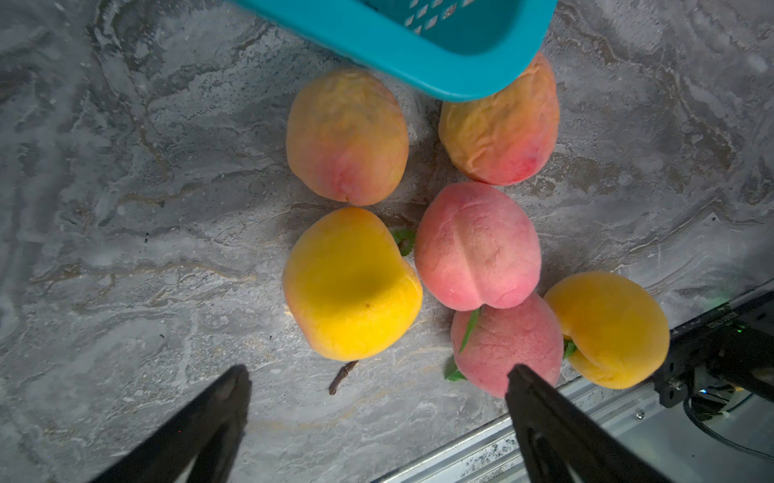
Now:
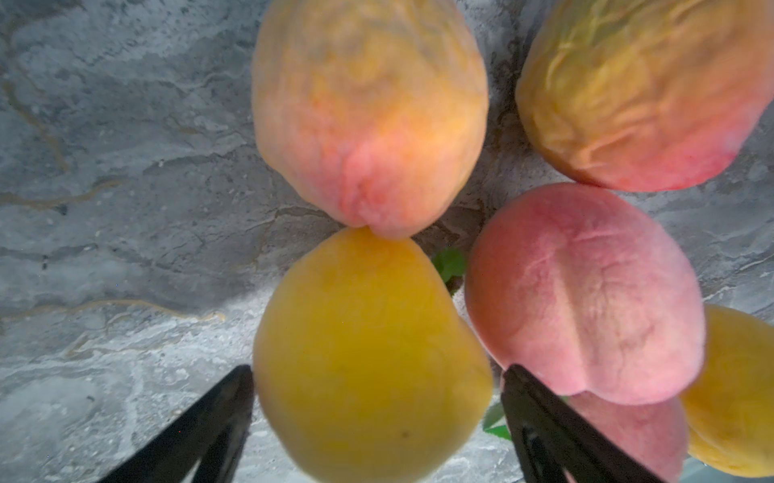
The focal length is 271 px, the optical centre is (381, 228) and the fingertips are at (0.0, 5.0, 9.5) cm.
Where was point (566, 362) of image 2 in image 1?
[463, 279]
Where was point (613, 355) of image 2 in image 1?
[483, 269]
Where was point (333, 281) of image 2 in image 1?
[328, 230]
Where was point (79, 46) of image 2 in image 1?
[183, 109]
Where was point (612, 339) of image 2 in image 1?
[481, 260]
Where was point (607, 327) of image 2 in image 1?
[478, 253]
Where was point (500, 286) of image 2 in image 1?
[428, 241]
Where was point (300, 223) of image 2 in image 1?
[306, 214]
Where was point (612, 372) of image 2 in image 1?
[485, 280]
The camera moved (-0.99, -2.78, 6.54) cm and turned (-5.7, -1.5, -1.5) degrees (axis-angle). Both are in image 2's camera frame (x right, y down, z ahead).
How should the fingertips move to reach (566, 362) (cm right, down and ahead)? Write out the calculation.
In image 1: (463, 279)
Lens distortion: small
Without the rotation = (463, 279) rotated by (5.7, 1.5, 1.5) degrees = (469, 254)
Disparity in y = 254 − 362 = -108 px
Pixels from centre = 254 − 228 = 26 px
Depth = (focal length × move down − pixels from centre × move ahead) ÷ disparity = (271 × (-2.78) − 26 × 6.54) ÷ (-108) = (-753.38 − 170.04) ÷ (-108) = -923.42 ÷ (-108) = 8.6 cm
Right of the camera ≈ 5.9 cm
Down from the camera ≈ 4.0 cm
From the fingertips = (right, down, depth) − fingertips = (5.9, 4.0, 8.6) − (0.0, 5.0, 9.5) = (5.9, -1.0, -0.9) cm
Would closing now pinch that exact spot? no
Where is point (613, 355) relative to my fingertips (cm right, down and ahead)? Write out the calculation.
In image 1: (483, 269)
Lens distortion: small
Without the rotation = (483, 269) rotated by (5.7, 1.5, 1.5) degrees = (489, 245)
Disparity in x = 489 − 613 = -124 px
Pixels from centre = 489 − 381 = 108 px
Depth = (focal length × move right − pixels from centre × move ahead) ÷ disparity = (271 × (-0.99) − 108 × 6.54) ÷ (-124) = (-268.29 − 706.32) ÷ (-124) = -974.61 ÷ (-124) = 7.9 cm
Right of the camera ≈ 6.8 cm
Down from the camera ≈ 3.5 cm
From the fingertips = (right, down, depth) − fingertips = (6.8, 3.5, 7.9) − (0.0, 5.0, 9.5) = (6.8, -1.5, -1.6) cm
Would closing now pinch that exact spot? no
